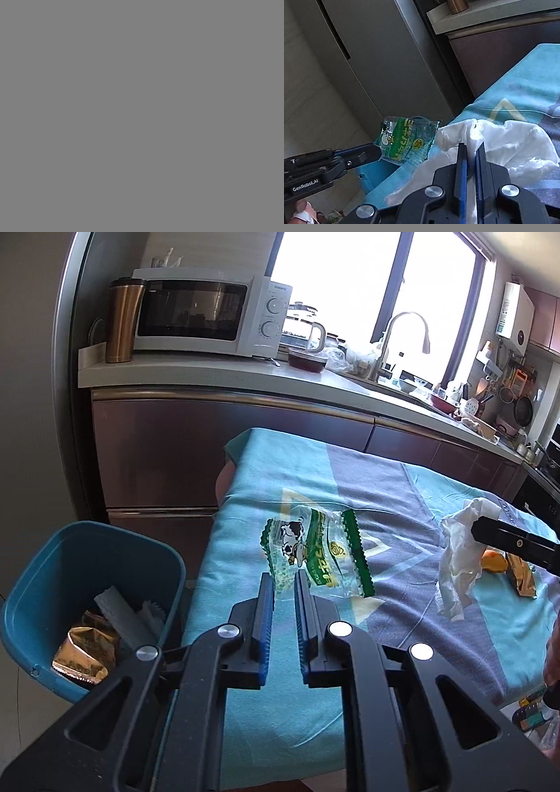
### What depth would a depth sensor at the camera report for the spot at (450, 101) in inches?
32.0

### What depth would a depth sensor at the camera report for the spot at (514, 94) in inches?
12.4

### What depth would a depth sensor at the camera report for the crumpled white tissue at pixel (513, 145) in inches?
5.2

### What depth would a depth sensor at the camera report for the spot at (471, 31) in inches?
25.2

